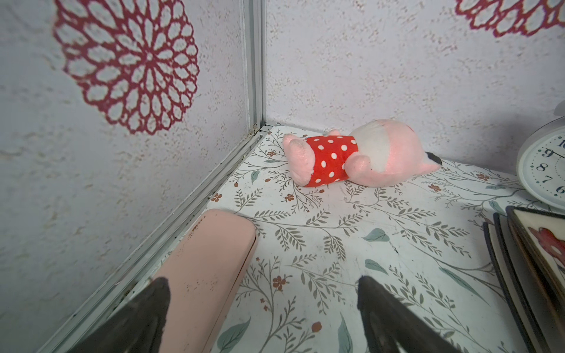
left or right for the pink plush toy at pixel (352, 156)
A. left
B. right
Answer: B. right
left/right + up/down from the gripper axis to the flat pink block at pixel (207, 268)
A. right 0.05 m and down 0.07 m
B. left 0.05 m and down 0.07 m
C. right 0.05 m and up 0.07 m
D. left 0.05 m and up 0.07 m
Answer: B. left 0.05 m and down 0.07 m
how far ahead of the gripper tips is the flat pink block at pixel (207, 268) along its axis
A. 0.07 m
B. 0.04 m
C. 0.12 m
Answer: A. 0.07 m
